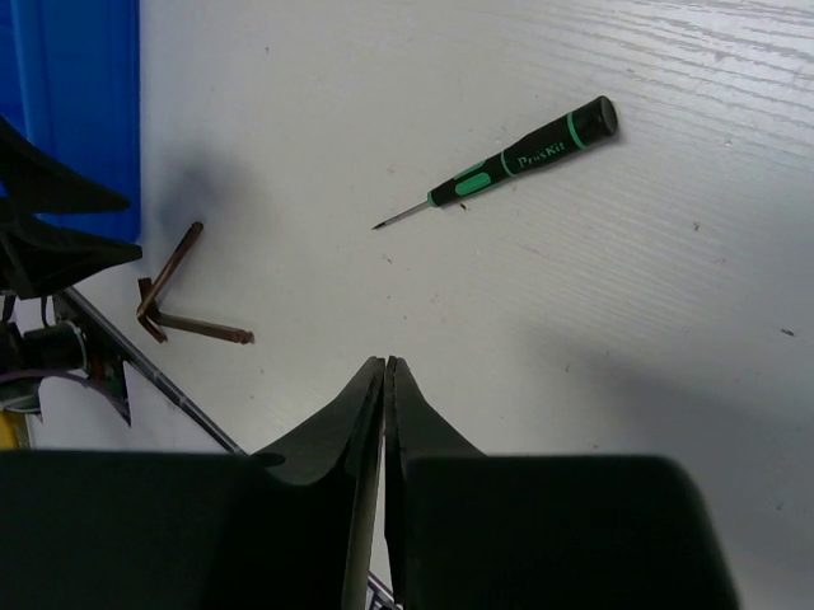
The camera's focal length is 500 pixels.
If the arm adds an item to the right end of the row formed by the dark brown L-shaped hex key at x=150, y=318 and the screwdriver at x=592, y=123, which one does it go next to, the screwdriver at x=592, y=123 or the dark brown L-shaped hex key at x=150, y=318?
the screwdriver
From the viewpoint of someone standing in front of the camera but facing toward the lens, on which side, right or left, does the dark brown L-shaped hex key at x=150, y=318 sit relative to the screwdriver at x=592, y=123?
right
